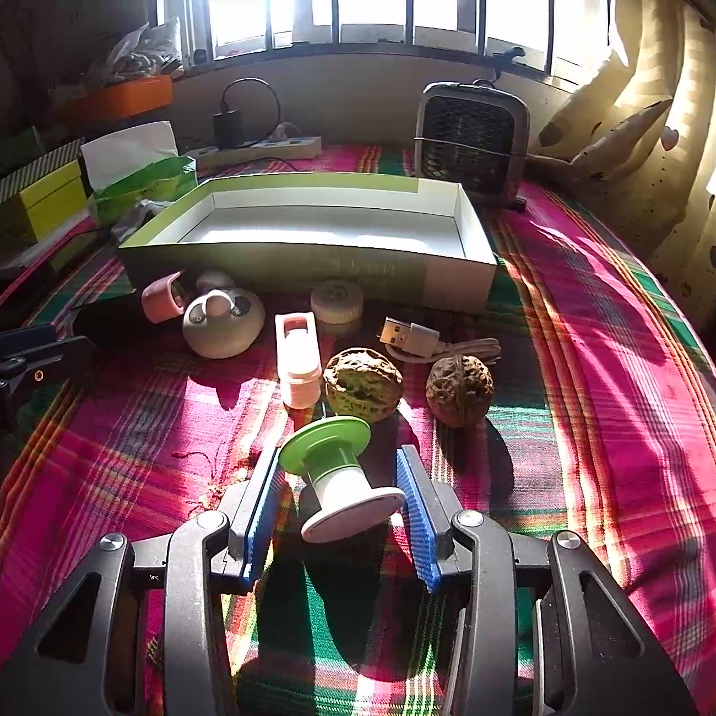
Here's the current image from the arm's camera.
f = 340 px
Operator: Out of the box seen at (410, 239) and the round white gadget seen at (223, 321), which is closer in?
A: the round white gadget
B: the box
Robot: A
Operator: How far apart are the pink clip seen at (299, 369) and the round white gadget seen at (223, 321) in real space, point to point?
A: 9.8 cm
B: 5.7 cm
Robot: B
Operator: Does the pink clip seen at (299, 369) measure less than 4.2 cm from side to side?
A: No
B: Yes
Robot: B
